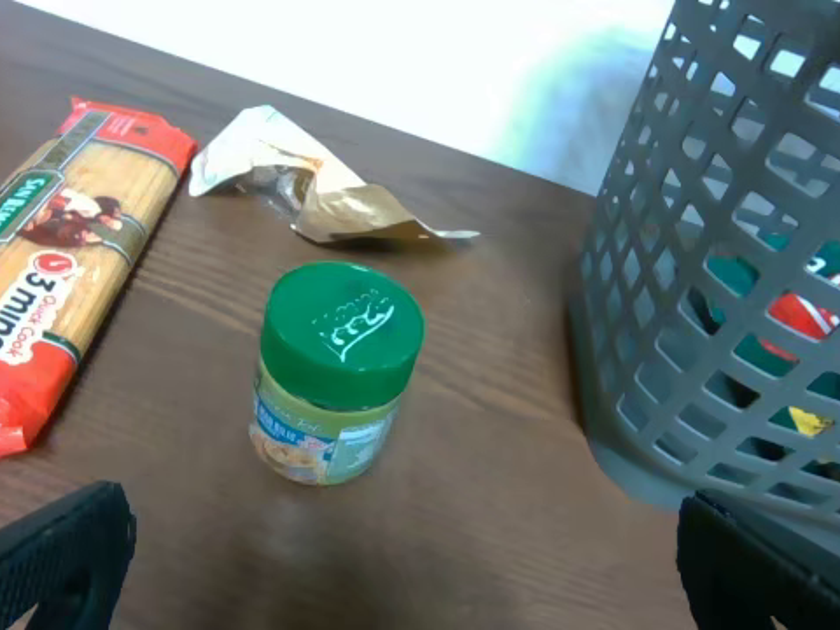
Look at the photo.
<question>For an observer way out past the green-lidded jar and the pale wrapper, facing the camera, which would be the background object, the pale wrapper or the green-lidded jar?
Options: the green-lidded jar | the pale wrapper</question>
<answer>the green-lidded jar</answer>
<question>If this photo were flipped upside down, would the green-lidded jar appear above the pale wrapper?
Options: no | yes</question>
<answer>yes</answer>
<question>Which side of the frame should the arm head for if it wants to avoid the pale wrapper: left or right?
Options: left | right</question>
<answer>right</answer>
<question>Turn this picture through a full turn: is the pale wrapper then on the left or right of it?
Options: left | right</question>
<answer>left</answer>
